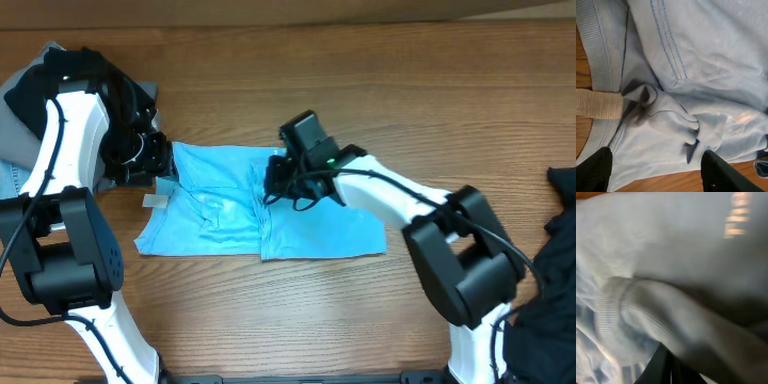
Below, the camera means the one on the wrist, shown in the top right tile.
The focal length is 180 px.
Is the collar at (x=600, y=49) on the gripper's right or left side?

left

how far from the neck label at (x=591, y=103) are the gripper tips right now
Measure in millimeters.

86 mm

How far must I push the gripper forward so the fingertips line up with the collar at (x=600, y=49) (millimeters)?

64 mm

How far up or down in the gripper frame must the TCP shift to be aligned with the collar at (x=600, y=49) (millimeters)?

up: 43 mm

